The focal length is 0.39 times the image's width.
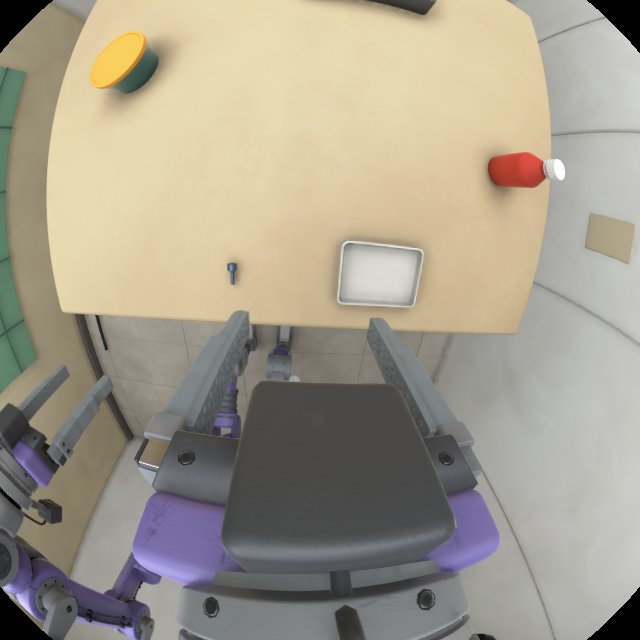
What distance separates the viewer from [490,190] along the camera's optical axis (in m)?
0.301

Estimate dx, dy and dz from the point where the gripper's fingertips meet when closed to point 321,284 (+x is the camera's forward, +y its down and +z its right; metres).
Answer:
(0.189, -0.055, 0.009)

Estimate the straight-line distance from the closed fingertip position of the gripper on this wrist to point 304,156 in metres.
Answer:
0.245

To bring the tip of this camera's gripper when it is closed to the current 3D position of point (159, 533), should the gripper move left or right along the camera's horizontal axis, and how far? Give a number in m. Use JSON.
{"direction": "left", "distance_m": 0.025}

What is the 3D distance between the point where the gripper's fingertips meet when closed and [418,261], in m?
0.246

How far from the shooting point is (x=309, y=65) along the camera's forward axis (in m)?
0.218

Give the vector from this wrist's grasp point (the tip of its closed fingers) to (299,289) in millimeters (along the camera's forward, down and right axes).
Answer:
(191, -48, -22)

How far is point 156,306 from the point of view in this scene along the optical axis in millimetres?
354

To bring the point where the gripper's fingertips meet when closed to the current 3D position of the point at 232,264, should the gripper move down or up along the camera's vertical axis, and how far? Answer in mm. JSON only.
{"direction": "up", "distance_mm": 80}

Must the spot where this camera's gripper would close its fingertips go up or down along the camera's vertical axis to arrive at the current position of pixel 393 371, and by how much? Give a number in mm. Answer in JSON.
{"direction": "down", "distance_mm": 22}

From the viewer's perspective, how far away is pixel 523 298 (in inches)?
15.23

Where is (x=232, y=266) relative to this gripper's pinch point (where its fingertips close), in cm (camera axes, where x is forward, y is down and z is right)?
(15.6, -7.7, -11.3)

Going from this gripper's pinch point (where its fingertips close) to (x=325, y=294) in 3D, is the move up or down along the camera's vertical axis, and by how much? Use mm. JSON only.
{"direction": "up", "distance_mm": 41}

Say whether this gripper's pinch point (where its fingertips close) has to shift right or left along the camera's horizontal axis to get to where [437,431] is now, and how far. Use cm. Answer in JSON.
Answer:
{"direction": "right", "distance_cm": 4.9}

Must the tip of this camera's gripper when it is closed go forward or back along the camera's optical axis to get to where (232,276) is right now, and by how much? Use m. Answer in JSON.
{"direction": "forward", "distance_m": 0.166}

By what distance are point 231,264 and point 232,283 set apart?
0.092 feet

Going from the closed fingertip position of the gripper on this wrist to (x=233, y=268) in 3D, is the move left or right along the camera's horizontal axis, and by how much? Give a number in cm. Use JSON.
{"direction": "left", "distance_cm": 11.2}

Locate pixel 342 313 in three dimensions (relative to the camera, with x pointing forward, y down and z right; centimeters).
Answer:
(37.9, -1.0, 3.4)
